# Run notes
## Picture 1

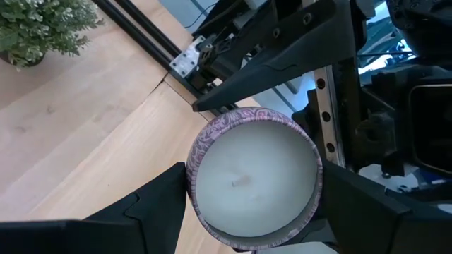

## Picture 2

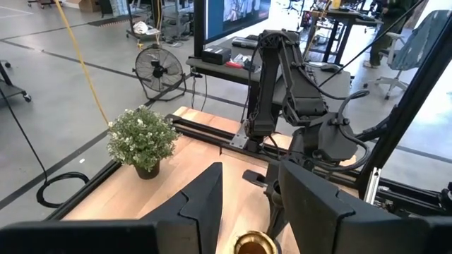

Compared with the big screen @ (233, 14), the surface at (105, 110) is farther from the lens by 1428 mm.
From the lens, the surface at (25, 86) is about 2823 mm away.
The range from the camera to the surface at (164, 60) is 2635 mm.
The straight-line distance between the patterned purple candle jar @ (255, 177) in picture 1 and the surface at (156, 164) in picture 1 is 258 mm.
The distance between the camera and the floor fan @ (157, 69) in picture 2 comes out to 2650 mm.
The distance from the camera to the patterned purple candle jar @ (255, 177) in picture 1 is 100 mm.
